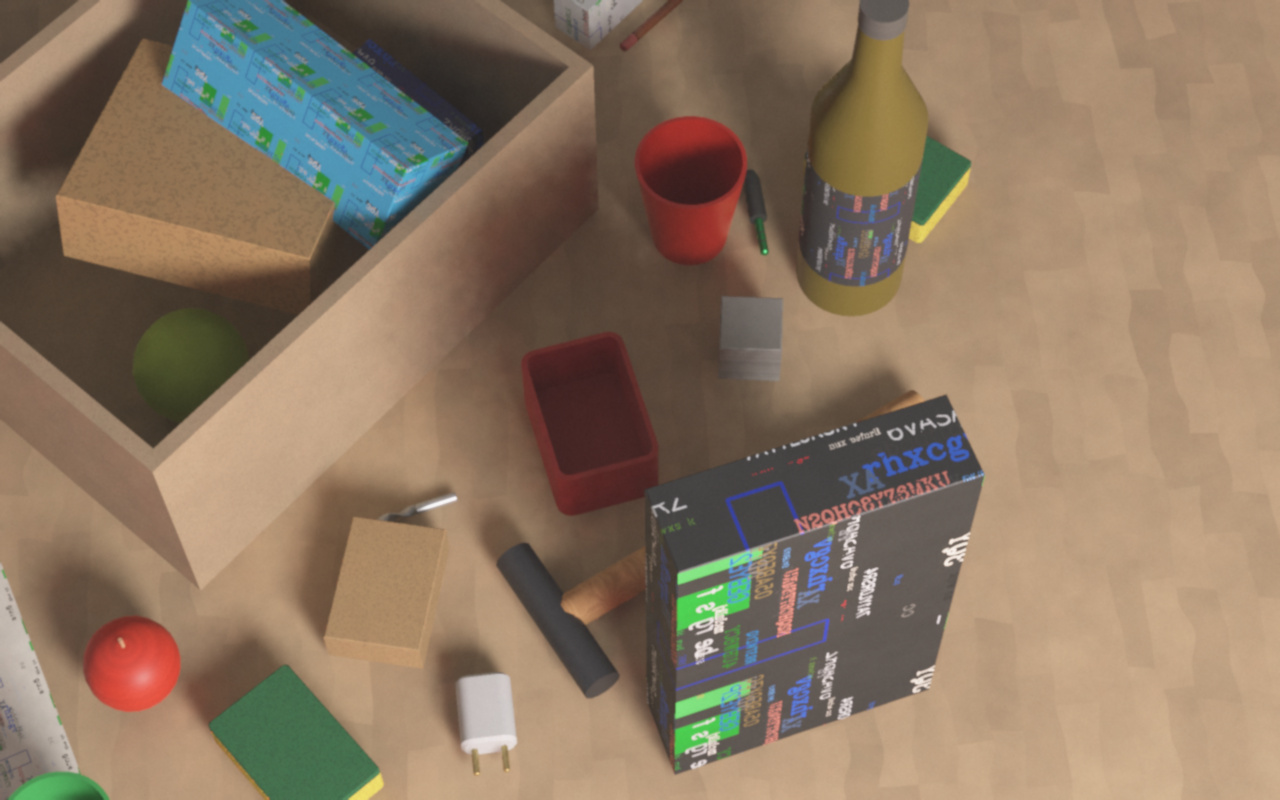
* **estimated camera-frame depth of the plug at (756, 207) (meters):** 1.69
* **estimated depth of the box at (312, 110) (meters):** 1.51
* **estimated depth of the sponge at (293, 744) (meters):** 1.48
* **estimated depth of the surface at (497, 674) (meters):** 1.50
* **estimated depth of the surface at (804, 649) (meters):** 1.39
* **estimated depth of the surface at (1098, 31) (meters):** 1.78
